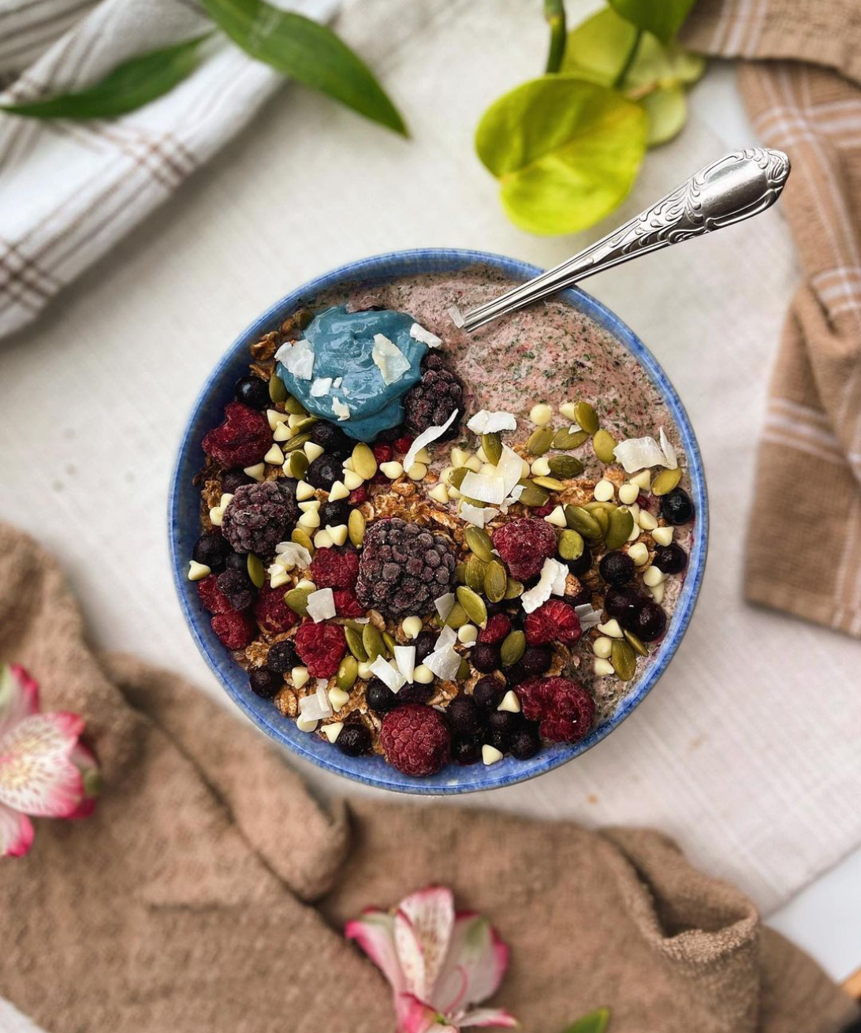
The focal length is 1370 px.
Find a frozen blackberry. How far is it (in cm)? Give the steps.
Pixel: (403, 568)
Edges: (363, 606), (442, 535)
Size in the image = sqrt((442 - 363)^2 + (606 - 535)^2) = 106 px
Real size ≈ 2.7 cm
Distance from the camera = focal length * real size / size in the image = 1370 * 2.7 / 106 = 34.9 cm
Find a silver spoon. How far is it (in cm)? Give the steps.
Pixel: (659, 227)
Edges: (457, 323), (789, 162)
Size in the image = sqrt((789 - 457)^2 + (323 - 162)^2) = 369 px
Real size ≈ 9.6 cm
Distance from the camera = focal length * real size / size in the image = 1370 * 9.6 / 369 = 35.6 cm
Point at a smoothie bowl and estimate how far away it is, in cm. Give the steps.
Pixel: (437, 523)
Edges: (214, 374), (661, 672)
Size in the image = sqrt((661 - 214)^2 + (672 - 374)^2) = 537 px
Real size ≈ 14.3 cm
Distance from the camera = focal length * real size / size in the image = 1370 * 14.3 / 537 = 36.5 cm
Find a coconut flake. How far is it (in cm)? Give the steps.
Pixel: (426, 440)
Edges: (404, 462), (456, 410)
Size in the image = sqrt((456 - 404)^2 + (462 - 410)^2) = 74 px
Real size ≈ 1.9 cm
Distance from the camera = focal length * real size / size in the image = 1370 * 1.9 / 74 = 35.2 cm
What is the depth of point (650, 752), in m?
0.422
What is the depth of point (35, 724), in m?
0.416
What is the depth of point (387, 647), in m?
0.363
